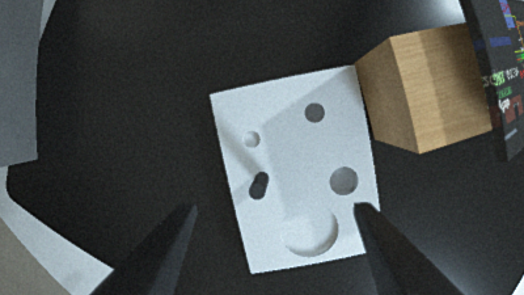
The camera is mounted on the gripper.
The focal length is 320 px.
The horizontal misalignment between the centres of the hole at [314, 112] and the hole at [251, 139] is 4.8 cm.
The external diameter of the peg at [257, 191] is 1.0 cm.
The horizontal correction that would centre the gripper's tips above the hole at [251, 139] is 2.8 cm.
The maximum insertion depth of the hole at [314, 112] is 1.1 cm.
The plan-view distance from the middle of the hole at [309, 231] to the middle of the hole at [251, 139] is 8.0 cm.
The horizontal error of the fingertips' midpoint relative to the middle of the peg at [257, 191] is 1.7 cm.
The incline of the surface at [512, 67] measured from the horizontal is 28°.
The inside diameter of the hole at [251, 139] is 1.2 cm.
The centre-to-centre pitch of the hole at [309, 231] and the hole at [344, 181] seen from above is 4.5 cm.
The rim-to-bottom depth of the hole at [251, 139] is 0.3 cm.
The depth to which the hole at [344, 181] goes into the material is 1.1 cm.
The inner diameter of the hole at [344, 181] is 2.1 cm.
